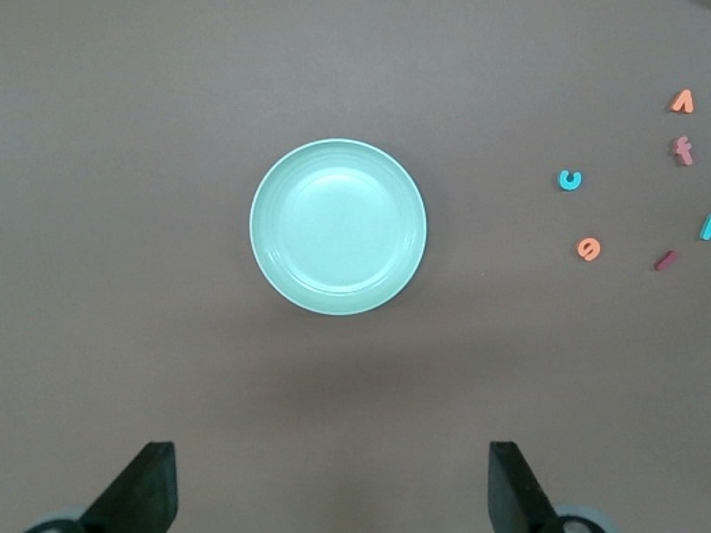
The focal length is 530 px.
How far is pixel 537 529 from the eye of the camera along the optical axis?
113 millimetres

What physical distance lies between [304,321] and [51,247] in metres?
0.310

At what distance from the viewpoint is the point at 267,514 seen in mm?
684

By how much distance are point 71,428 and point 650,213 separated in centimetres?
74.6

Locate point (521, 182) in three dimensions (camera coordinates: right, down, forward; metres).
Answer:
(0.190, -0.096, 0.603)

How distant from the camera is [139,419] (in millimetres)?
664

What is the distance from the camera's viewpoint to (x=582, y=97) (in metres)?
0.585

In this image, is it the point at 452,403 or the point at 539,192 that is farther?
the point at 452,403

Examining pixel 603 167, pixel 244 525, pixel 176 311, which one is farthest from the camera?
pixel 244 525

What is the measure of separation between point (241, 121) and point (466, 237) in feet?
0.948

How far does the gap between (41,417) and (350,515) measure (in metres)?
0.404

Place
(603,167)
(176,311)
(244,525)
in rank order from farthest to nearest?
(244,525) > (176,311) > (603,167)

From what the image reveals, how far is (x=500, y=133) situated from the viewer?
0.594m

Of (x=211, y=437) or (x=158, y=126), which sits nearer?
(x=158, y=126)

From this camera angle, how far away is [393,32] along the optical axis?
0.576 meters

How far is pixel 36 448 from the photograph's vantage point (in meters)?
0.674

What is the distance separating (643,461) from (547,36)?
52.9cm

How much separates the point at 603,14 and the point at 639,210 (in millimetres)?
223

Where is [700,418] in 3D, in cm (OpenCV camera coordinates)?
(42.9, 18.9, 65.0)

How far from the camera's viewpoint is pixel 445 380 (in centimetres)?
64.7

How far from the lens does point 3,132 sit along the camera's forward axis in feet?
1.984

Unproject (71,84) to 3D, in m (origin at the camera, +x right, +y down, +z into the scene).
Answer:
(-0.319, -0.205, 0.594)
